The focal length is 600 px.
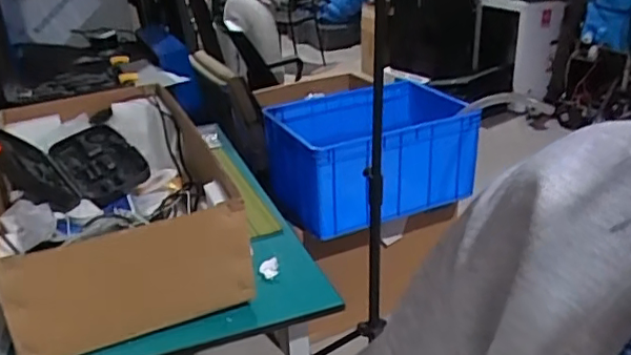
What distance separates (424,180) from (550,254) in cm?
161.0

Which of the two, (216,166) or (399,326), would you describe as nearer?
(399,326)

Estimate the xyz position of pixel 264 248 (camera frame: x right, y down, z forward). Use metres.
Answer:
(-0.102, 0.142, 1.201)

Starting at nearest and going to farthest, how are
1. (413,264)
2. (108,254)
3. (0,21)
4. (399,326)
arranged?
(399,326), (108,254), (0,21), (413,264)

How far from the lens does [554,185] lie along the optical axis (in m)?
0.26

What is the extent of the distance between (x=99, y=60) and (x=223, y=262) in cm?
100.5

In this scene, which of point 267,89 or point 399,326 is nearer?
point 399,326

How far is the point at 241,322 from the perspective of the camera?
40.47 inches

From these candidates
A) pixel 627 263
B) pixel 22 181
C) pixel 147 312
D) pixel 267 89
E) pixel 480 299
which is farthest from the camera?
pixel 267 89

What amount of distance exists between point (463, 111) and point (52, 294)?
4.251 ft

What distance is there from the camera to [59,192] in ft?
3.56

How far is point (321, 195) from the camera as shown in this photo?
5.647ft

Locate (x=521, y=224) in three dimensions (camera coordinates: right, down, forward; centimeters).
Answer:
(9.0, 2.1, 26.4)

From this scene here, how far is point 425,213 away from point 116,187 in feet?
3.59

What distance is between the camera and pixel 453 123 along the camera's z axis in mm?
1808

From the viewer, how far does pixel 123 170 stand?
3.912 feet

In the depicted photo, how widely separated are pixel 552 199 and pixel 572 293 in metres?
0.04

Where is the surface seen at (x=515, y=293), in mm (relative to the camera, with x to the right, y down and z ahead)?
(84, 49, 252)

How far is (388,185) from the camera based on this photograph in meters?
1.78

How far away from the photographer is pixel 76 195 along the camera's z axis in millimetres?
1138

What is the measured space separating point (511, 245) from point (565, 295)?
32 mm

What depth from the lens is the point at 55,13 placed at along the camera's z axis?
1.93 metres
